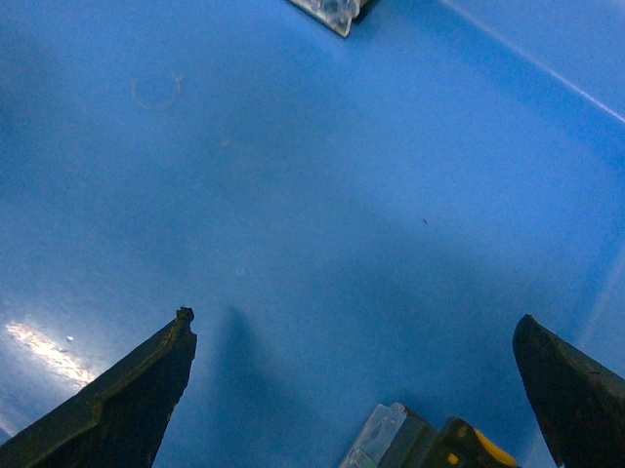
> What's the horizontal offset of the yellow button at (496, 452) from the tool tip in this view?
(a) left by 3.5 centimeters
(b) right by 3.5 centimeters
(b) right by 3.5 centimeters
